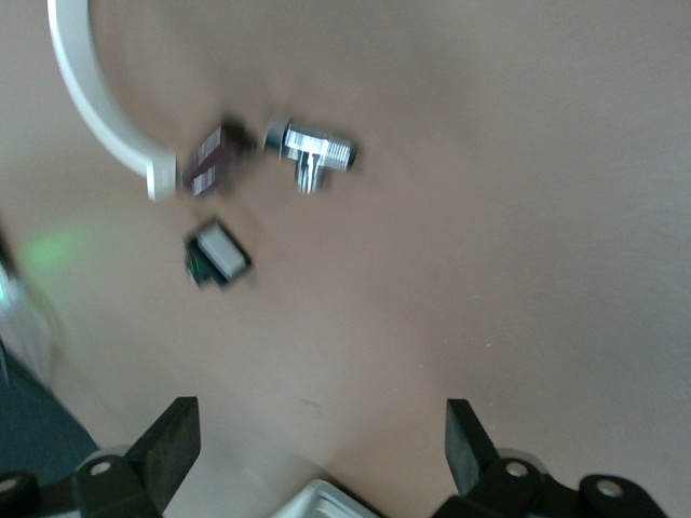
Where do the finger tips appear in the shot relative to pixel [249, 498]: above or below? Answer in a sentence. In the shot, the finger tips are above pixel [249, 498].
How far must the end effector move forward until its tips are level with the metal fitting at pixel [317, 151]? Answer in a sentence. The along-axis distance from the fingertips to the metal fitting at pixel [317, 151] works out to 10.8 cm.
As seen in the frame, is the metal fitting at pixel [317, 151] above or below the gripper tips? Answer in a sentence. In the frame, the metal fitting at pixel [317, 151] is above the gripper tips.
